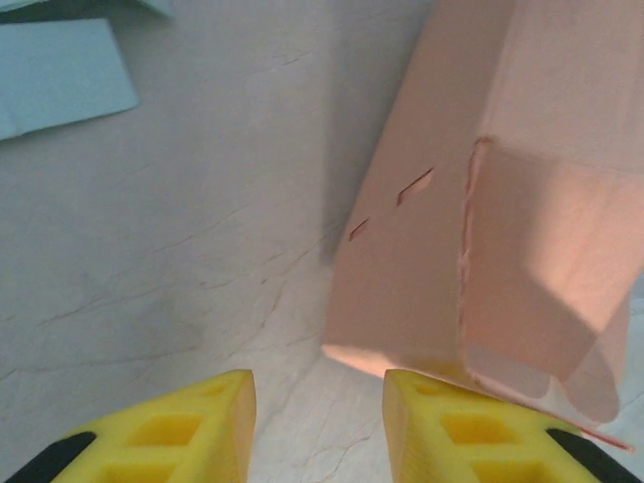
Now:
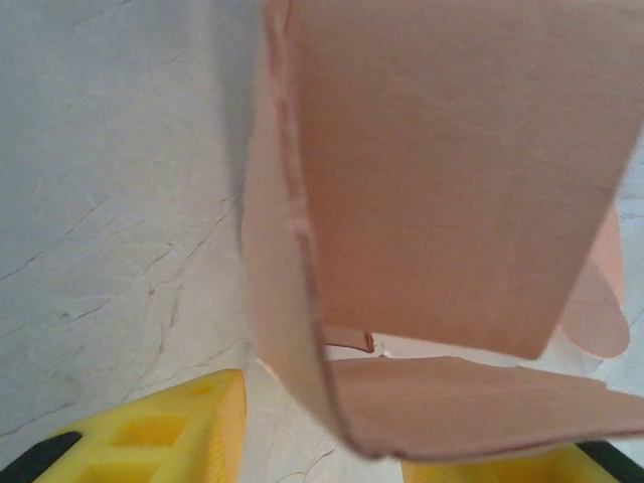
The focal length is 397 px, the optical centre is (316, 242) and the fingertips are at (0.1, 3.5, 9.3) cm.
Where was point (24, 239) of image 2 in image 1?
[186, 223]
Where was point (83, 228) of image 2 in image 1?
[225, 224]
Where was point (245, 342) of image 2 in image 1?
[320, 337]
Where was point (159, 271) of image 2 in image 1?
[272, 267]
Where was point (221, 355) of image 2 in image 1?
[302, 342]
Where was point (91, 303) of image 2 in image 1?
[221, 279]
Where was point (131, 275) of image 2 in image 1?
[252, 265]
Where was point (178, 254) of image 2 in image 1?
[288, 257]
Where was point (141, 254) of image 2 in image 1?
[262, 251]
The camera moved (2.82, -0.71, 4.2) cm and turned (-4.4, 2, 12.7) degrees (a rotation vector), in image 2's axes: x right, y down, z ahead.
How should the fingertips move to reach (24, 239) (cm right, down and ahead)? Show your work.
Match in image 1: (186, 223)
Lens distortion: small
With the camera's turn undone = (186, 223) rotated by (4.4, -2, -12.7) degrees = (166, 223)
Disparity in x = 166 - 24 = 142 px
Pixels from centre = 166 - 316 = -150 px
Depth = (focal length * move right - pixels from centre * move ahead) / disparity = (397 * 2.82 - (-150) * 4.2) / 142 = (1119.54 - (-630)) / 142 = 1749.54 / 142 = 12.3 cm
Right of the camera ~ -9.2 cm
Down from the camera ~ -0.1 cm
Offset = (right, down, depth) - fingertips = (-9.2, -0.1, 12.3) - (0.1, 3.5, 9.3) = (-9.3, -3.6, 3.0) cm
Would closing now pinch that exact spot? no
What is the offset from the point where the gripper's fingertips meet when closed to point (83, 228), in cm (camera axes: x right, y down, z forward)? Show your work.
Match in image 1: (225, 224)
Lens distortion: small
With the camera's turn undone = (225, 224) rotated by (4.4, -2, -12.7) degrees = (205, 216)
Disparity in x = 205 - 83 = 122 px
Pixels from centre = 205 - 316 = -111 px
Depth = (focal length * move right - pixels from centre * move ahead) / disparity = (397 * 2.82 - (-111) * 4.2) / 122 = (1119.54 - (-466.2)) / 122 = 1585.74 / 122 = 13.0 cm
Right of the camera = (x - centre x) * depth / focal length = (83 - 316) * 13.0 / 397 = -7.6 cm
Down from the camera = (y - centre y) * depth / focal length = (228 - 242) * 13.0 / 397 = -0.5 cm
Offset = (right, down, depth) - fingertips = (-7.6, -0.5, 13.0) - (0.1, 3.5, 9.3) = (-7.7, -4.0, 3.7) cm
Would closing now pinch that exact spot? no
